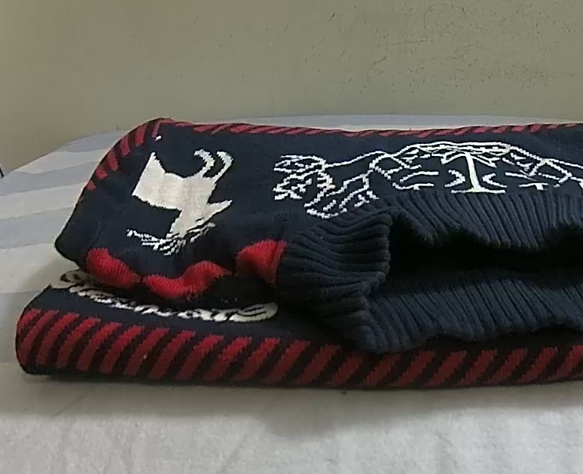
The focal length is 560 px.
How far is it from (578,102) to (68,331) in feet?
1.753

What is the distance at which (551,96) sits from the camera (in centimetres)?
53.7

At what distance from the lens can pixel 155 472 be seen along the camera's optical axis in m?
0.163

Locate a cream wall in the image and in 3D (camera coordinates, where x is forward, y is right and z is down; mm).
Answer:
(369, 10), at (545, 68, -235)

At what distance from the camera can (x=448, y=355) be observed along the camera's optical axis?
16.9cm

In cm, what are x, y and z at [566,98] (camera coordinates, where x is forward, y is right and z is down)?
(53.3, 27.7, -15.8)

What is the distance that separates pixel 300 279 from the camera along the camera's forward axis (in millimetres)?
193

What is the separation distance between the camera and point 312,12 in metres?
0.555

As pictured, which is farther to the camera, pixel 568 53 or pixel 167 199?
pixel 568 53

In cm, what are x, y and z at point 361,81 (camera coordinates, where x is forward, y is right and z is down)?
(57.6, 6.7, -16.5)

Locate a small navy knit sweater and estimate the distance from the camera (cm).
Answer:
(454, 197), 22.6 cm

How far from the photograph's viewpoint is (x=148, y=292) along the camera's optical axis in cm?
22.5

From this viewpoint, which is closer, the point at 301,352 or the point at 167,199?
the point at 301,352

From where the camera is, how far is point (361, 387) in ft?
0.591

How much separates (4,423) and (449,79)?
509 millimetres

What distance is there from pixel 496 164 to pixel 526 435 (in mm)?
145

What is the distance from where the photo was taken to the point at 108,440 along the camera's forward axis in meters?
0.179

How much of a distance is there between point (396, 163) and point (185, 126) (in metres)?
0.118

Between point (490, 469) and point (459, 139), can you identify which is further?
point (459, 139)
